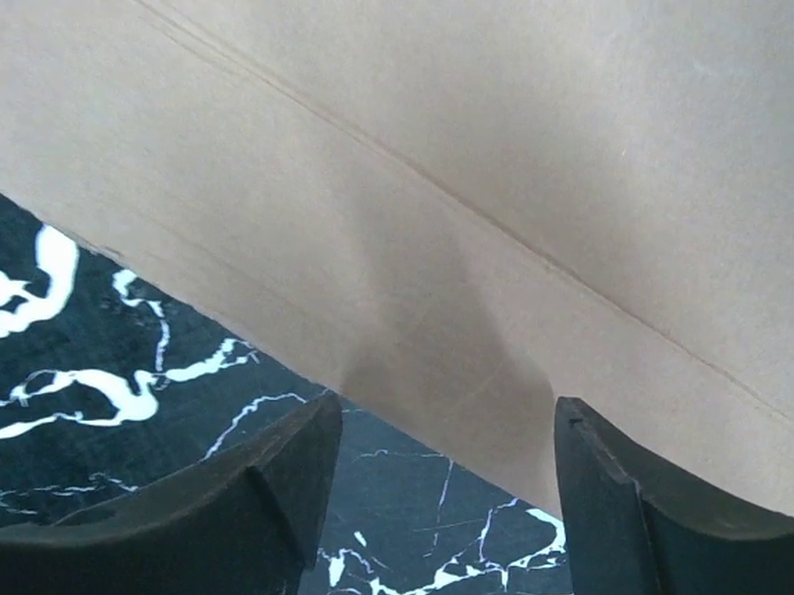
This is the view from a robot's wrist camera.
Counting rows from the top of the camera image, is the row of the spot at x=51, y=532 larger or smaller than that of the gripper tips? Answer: Larger
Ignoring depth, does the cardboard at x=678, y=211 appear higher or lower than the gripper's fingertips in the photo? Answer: Higher
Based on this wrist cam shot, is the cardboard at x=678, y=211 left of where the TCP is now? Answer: No
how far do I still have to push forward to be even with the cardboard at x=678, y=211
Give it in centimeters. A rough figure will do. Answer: 4 cm
